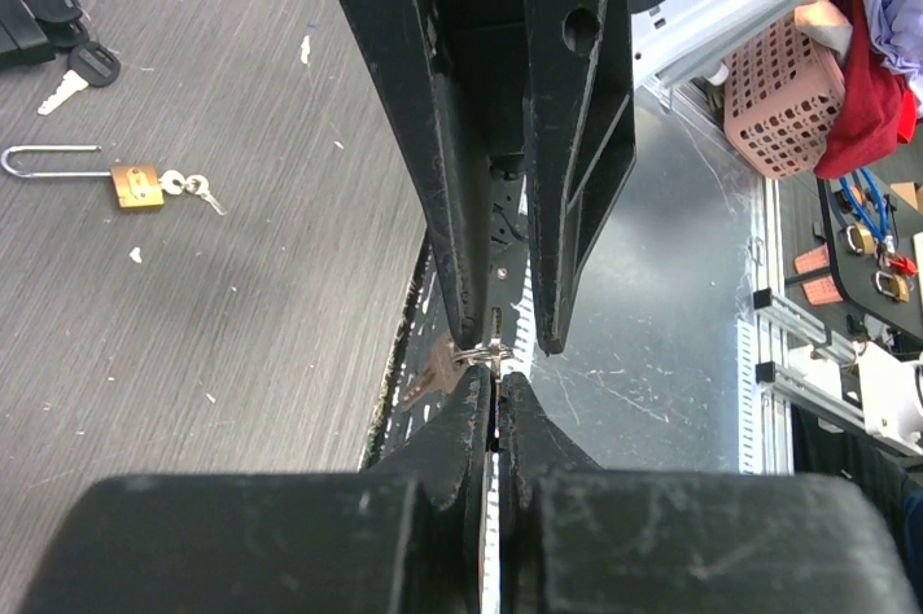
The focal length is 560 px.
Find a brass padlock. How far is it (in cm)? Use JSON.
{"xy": [138, 185], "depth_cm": 36.8}
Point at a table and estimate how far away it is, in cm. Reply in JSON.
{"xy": [208, 325], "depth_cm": 38.2}
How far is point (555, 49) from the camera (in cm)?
12.9
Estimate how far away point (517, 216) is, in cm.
56.5
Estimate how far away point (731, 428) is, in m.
0.696
